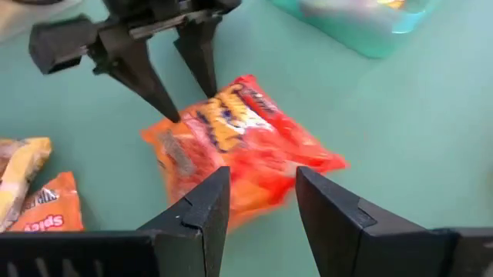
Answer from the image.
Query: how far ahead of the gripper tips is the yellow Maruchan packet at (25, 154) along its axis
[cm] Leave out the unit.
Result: 9.9
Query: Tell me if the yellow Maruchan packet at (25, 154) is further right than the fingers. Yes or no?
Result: no
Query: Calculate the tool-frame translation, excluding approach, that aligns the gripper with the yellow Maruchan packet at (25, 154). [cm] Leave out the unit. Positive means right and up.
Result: [-20.0, -3.2]
